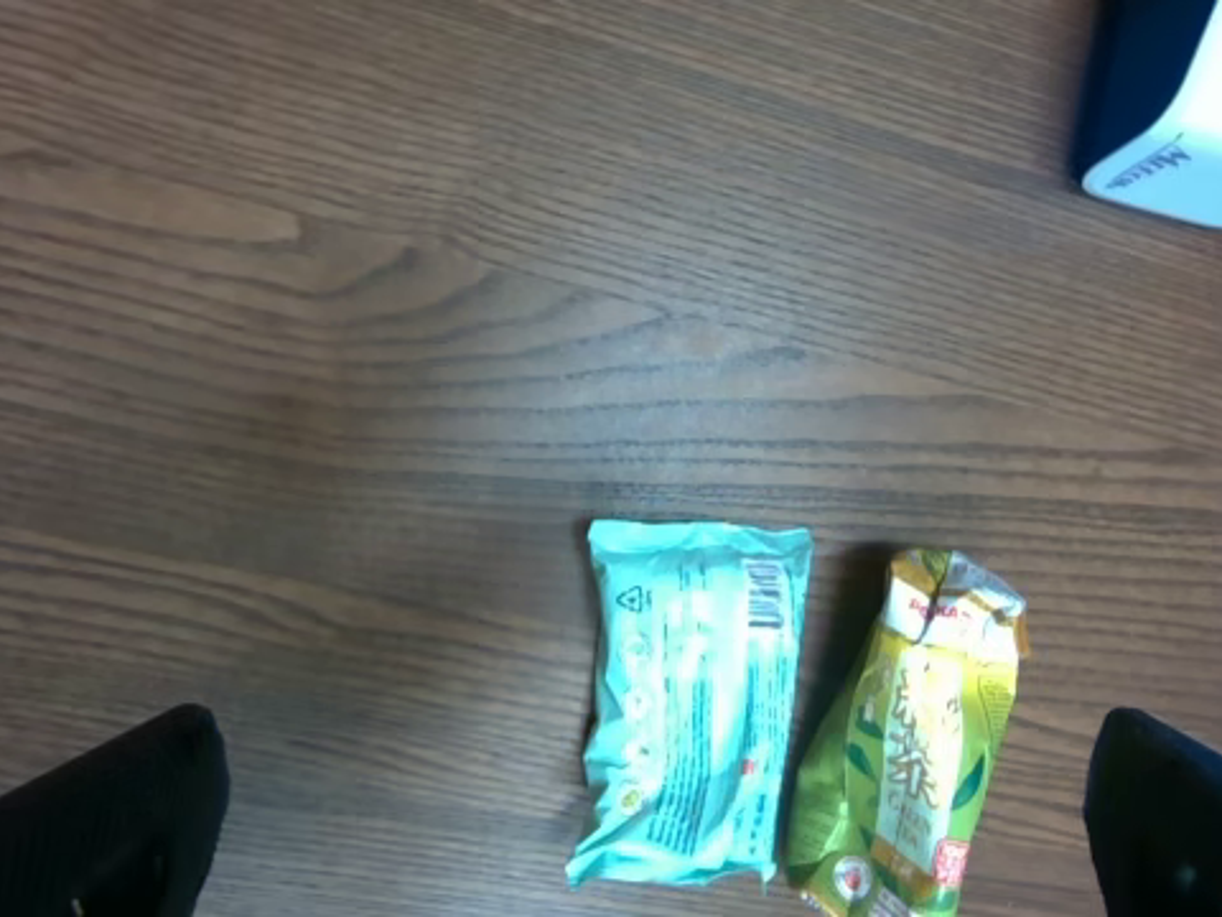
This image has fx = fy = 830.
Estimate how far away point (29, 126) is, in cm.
26.6
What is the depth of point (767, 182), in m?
0.313
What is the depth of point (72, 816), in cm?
7.2
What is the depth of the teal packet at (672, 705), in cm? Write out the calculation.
Real span ≈ 6.9 cm
Edge pixels: (595, 700), (791, 714)
Span in the image = √((791 − 595)² + (714 − 700)²) = 196 px
Depth = focal length × real span ÷ span in the image = 830 × 6.9 ÷ 196 = 29.2 cm
